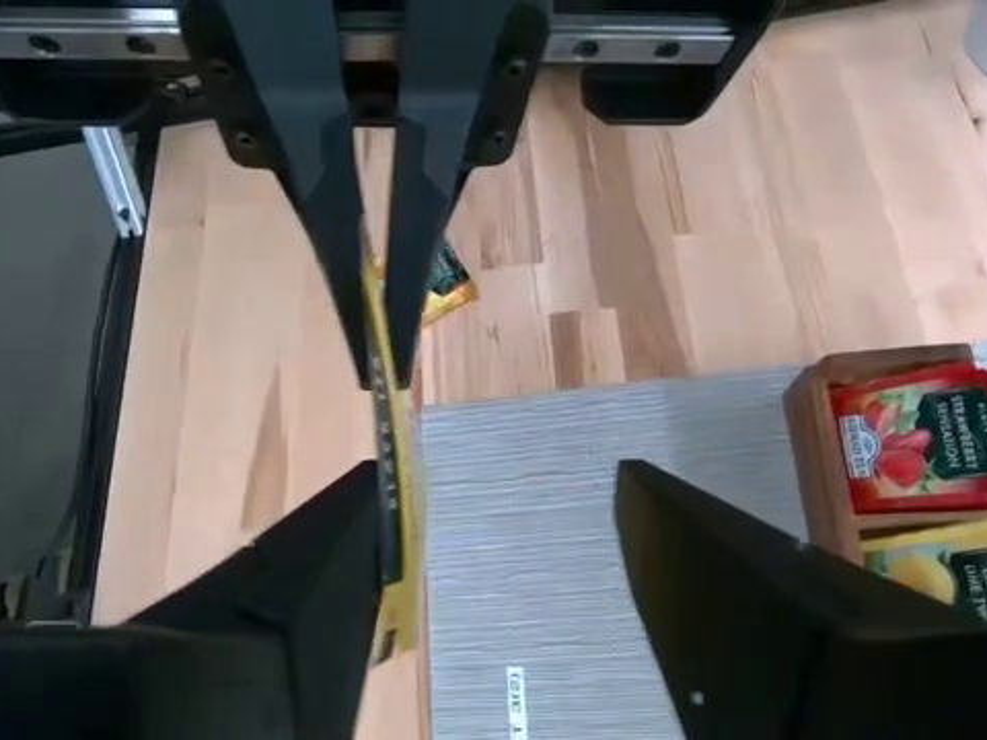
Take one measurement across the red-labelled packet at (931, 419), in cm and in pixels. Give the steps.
Physical size: about 6.7 cm
Opposite edges: (922, 371), (950, 508)
Size in pixels = sqrt((950 - 922)^2 + (508 - 371)^2) = 140 px
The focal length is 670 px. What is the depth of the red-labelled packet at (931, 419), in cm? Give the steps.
Distance from the camera = focal length * physical size / size in pixels = 670 * 6.7 / 140 = 32.1 cm
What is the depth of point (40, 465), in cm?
149.2
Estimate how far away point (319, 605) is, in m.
0.066
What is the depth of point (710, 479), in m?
0.395
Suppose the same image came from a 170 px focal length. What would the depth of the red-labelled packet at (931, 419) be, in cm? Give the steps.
Distance from the camera = focal length * physical size / size in pixels = 170 * 6.7 / 140 = 8.1 cm
